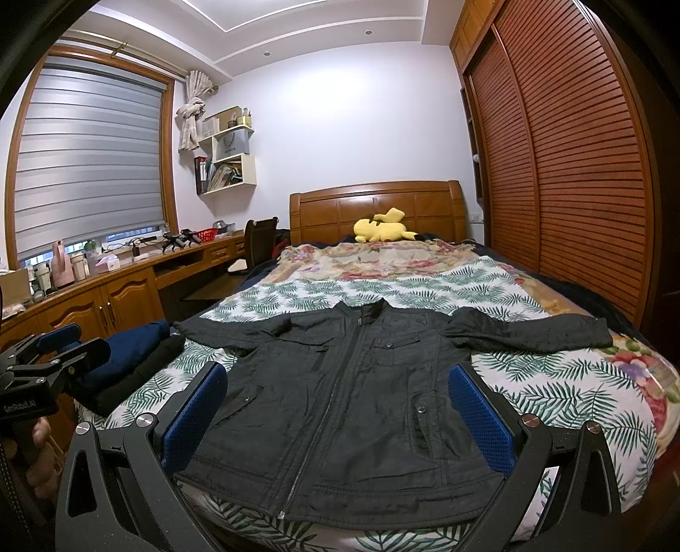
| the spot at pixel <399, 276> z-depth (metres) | 1.13 |
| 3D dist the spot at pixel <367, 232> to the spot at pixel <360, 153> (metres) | 0.68 |
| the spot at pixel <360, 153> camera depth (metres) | 1.87 |
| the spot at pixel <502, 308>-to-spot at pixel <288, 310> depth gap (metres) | 0.23 |
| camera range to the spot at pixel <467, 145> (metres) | 1.67 |
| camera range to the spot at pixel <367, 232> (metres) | 1.78 |
